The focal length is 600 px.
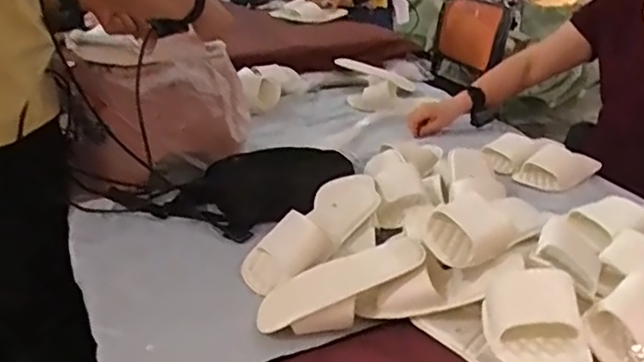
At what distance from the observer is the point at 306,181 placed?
105.2 cm

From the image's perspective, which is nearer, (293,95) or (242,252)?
(242,252)

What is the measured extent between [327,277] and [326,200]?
0.17 metres

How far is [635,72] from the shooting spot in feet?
4.48

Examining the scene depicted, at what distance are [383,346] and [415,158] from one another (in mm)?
516

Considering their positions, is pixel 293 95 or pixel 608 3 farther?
pixel 293 95

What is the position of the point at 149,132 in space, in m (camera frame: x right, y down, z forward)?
(-0.297, -0.084, 1.075)

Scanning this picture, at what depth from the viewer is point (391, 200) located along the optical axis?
1.01m

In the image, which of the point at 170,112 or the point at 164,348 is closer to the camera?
the point at 164,348

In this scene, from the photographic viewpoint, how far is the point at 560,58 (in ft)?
4.93

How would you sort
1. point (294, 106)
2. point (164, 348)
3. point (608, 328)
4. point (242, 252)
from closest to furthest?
point (608, 328) → point (164, 348) → point (242, 252) → point (294, 106)

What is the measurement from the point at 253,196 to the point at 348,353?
36.8 centimetres

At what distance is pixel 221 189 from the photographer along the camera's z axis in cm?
104.2

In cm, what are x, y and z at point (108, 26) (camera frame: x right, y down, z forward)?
(-39.6, -28.8, 115.6)

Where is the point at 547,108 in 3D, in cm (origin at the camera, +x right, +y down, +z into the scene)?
(91.2, -29.1, 236.7)

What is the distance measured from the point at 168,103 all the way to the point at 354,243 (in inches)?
15.69

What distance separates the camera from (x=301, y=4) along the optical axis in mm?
2045

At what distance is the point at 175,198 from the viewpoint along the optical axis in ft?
3.58

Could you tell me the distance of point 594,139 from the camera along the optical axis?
4.951 ft

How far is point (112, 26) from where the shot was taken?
116.4cm

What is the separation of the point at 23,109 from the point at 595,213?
3.146 feet

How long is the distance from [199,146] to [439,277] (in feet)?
1.75

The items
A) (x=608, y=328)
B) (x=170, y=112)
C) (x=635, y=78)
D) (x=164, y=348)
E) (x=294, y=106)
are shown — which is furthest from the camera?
(x=294, y=106)
